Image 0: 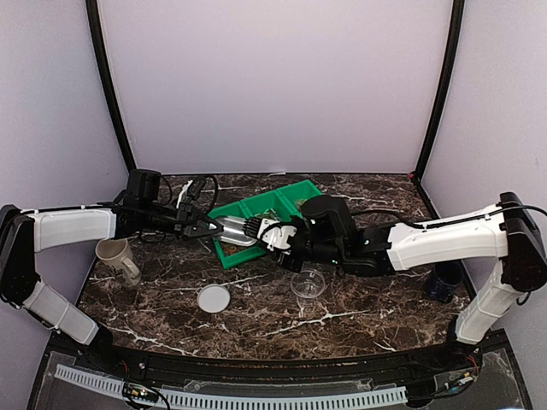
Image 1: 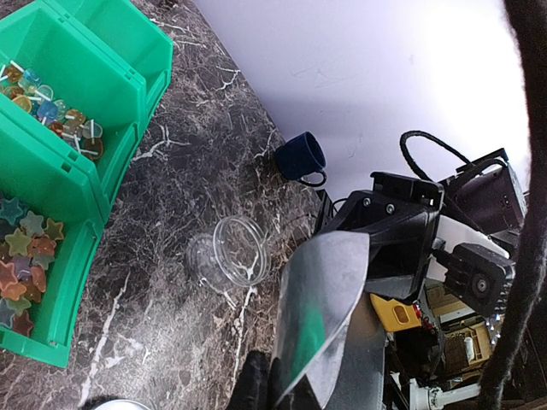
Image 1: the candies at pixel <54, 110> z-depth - 21.9 cm
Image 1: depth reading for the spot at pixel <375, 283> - 18.0 cm
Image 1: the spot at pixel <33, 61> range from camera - 19.8 cm
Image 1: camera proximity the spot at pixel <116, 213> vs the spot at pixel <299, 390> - The spot at pixel <299, 390>
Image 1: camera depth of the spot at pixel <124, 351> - 21.8 cm
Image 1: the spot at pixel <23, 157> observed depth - 14.4 cm
